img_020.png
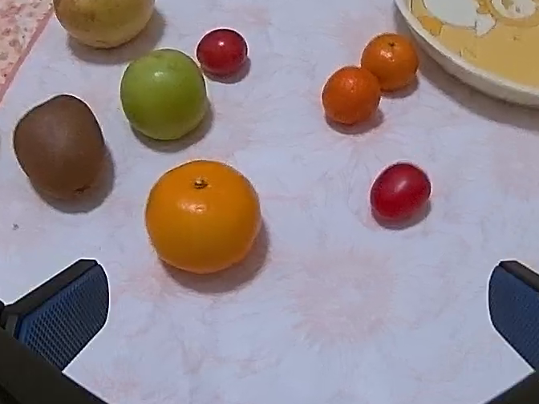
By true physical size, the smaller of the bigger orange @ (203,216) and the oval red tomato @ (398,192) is the oval red tomato.
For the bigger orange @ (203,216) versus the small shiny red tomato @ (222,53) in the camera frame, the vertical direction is down.
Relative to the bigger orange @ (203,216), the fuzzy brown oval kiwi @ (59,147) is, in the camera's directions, 8.6 centimetres to the left, 3.1 centimetres up and 3.3 centimetres forward.
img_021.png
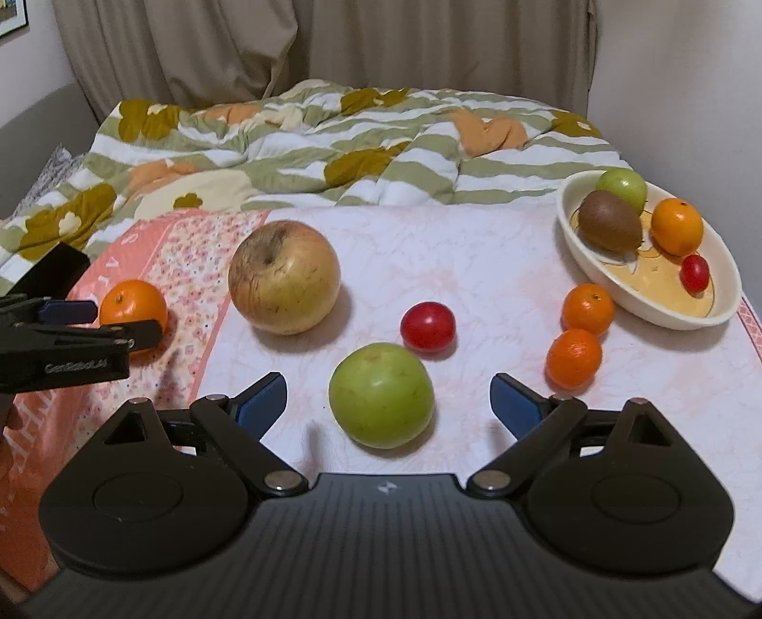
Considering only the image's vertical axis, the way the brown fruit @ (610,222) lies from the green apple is up.
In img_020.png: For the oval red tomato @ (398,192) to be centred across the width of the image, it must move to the left.
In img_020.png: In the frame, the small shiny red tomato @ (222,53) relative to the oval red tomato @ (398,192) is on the left.
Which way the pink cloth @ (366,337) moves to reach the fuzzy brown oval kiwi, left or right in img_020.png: left.
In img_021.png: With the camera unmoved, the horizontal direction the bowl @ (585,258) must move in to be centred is left.
